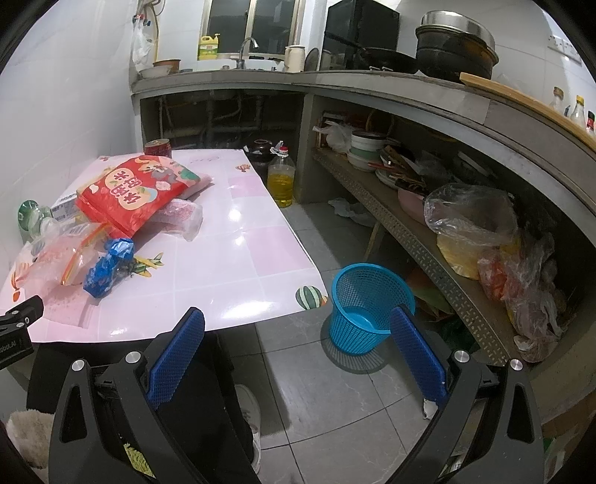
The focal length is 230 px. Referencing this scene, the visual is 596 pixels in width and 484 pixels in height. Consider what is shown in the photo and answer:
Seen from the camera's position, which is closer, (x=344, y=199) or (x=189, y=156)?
(x=189, y=156)

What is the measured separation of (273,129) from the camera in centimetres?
152.9

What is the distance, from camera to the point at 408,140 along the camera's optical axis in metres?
1.038

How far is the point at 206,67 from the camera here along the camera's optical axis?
4.089 ft

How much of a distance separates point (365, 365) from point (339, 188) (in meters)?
1.052

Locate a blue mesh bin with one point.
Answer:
(367, 305)

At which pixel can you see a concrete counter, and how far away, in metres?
(373, 82), 0.505 metres

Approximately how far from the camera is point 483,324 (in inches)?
14.41

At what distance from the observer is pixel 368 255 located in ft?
2.840

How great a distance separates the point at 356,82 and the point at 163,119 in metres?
1.467

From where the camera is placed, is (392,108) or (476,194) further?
(392,108)

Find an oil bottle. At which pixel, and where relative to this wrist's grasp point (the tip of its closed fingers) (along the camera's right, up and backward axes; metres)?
(281, 179), offset (-0.079, 0.412, -1.127)

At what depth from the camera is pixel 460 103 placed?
283 millimetres

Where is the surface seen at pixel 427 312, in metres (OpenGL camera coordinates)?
(0.492, -0.248, -0.732)

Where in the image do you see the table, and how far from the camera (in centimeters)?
[261, 246], 30.7 centimeters

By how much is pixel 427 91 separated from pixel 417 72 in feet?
2.010

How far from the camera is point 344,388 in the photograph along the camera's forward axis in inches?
22.93

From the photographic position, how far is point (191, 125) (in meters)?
1.439

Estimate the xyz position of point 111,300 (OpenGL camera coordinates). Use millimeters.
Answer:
(-214, -64, -198)

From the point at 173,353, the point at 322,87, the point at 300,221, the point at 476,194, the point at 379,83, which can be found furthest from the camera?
the point at 300,221

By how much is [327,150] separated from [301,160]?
18.2cm
